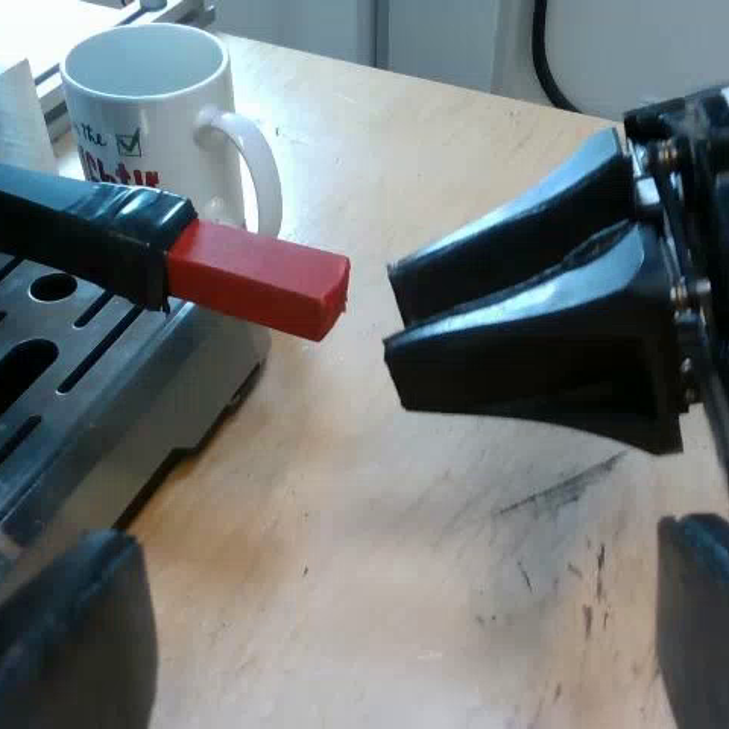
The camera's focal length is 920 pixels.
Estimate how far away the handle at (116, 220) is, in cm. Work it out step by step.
Physical size ≈ 2.8 cm
Edges: (95, 283), (128, 186)
Size in pixels = √((128 - 95)² + (283 - 186)²) = 102 px
Depth = focal length × physical size / size in pixels = 920 × 2.8 / 102 = 25.3 cm
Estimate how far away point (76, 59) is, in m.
0.456
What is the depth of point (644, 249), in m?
0.206
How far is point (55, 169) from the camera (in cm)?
53.4
